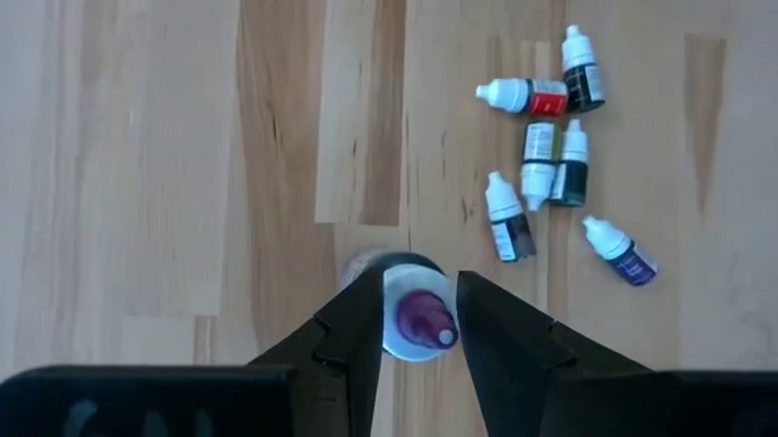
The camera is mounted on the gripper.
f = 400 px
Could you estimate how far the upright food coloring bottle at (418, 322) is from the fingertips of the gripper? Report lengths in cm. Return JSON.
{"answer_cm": 1.0}
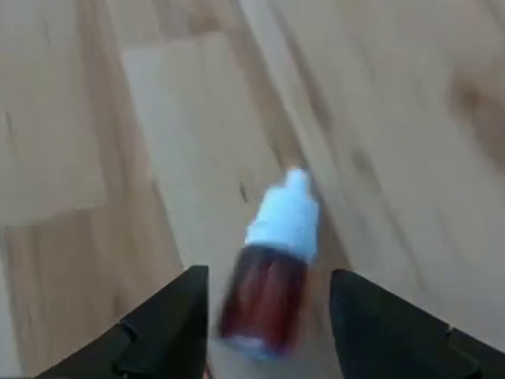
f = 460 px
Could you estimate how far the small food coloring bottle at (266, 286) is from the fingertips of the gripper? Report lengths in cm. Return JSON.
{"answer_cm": 0.6}
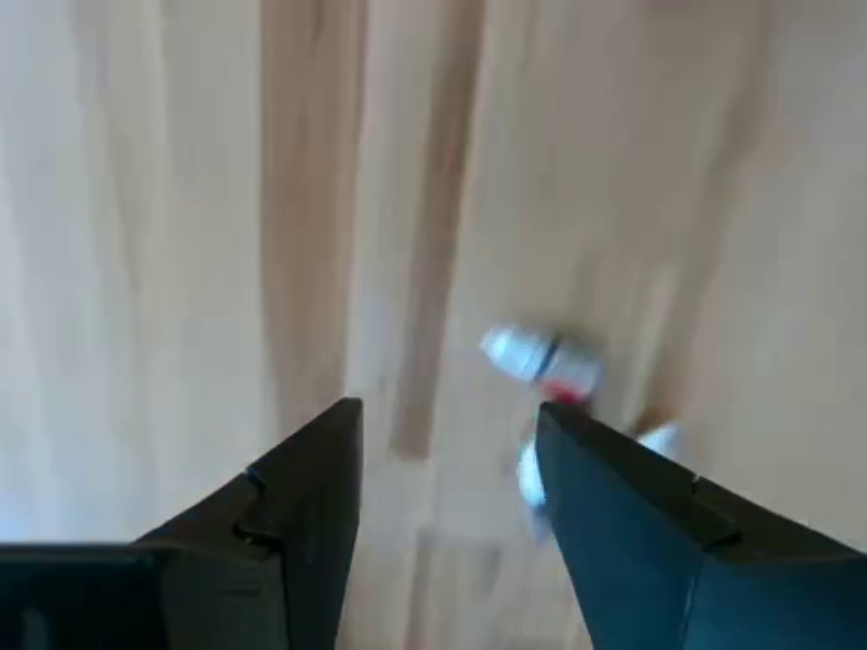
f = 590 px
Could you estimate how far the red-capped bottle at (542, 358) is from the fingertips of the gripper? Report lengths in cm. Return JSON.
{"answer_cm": 14.3}
